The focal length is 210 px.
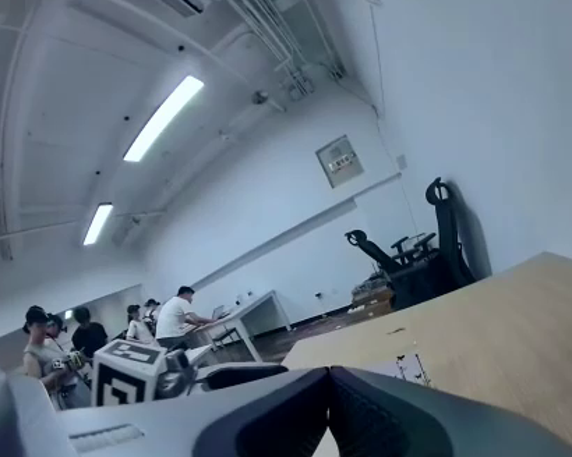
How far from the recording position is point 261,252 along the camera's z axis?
3.246 meters

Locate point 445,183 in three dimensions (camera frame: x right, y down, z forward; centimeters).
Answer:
(102.8, -34.1, 115.6)

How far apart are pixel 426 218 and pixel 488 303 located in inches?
76.08

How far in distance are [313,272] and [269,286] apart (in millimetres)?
774

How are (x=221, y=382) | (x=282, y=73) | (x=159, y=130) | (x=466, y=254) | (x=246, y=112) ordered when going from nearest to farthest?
(x=221, y=382)
(x=466, y=254)
(x=159, y=130)
(x=282, y=73)
(x=246, y=112)

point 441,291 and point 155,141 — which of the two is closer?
point 441,291

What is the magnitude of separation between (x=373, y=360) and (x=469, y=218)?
1.093m

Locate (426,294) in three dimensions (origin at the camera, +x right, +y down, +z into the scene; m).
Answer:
(0.844, 0.387, 1.056)

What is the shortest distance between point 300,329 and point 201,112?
3.216 metres

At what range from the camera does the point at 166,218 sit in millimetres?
3998

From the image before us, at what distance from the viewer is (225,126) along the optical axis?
112.27 inches

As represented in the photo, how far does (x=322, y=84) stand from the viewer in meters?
2.548

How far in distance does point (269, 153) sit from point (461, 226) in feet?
8.146

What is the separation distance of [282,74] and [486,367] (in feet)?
9.924

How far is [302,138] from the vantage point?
273.3 centimetres

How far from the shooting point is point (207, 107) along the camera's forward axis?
2511 mm

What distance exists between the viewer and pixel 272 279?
321.2 cm

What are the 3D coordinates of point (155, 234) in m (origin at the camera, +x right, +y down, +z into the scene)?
(-2.695, 0.062, 4.224)

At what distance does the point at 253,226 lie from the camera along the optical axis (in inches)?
125.14

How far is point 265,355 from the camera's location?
2.522 metres

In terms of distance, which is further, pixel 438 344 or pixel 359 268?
pixel 359 268

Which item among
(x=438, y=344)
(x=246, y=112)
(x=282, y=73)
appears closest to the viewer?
(x=438, y=344)
